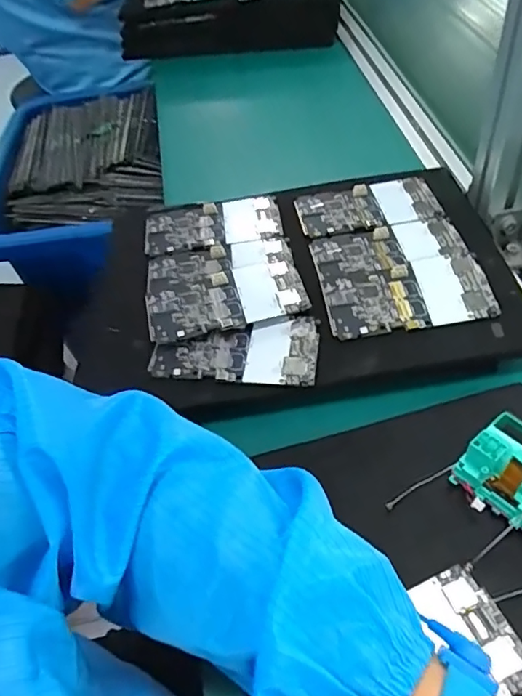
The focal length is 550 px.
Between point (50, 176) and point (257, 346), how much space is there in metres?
0.622

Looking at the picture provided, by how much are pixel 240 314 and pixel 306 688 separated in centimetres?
28.0

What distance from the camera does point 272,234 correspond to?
0.520 metres

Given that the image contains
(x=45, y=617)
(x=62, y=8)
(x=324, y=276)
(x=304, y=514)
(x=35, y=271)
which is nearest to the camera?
(x=45, y=617)

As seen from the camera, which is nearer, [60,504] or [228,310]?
[60,504]

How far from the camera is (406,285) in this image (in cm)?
45.5

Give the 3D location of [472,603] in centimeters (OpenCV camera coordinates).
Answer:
(12.3, 14.8, 32.1)

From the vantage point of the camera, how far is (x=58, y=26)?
46.37 inches

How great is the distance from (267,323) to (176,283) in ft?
0.326

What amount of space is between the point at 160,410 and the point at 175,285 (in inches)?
7.83

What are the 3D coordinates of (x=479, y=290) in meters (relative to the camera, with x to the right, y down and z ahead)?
(0.176, -0.046, 0.447)

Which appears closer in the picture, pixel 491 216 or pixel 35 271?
pixel 491 216

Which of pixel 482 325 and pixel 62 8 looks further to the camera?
pixel 62 8

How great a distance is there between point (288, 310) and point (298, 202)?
15.0cm

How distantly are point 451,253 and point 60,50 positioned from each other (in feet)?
3.312

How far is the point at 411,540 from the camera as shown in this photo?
13.73 inches

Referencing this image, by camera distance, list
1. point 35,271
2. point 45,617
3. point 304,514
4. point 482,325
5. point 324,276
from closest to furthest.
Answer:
point 45,617
point 304,514
point 482,325
point 324,276
point 35,271

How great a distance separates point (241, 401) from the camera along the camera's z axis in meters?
0.424

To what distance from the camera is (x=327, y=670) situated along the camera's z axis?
0.783 feet

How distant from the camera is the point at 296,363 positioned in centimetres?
42.7

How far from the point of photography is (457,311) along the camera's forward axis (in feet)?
1.443

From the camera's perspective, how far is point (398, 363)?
420 mm

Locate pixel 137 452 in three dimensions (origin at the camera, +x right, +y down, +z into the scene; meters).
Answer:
(-0.065, 0.055, 0.291)
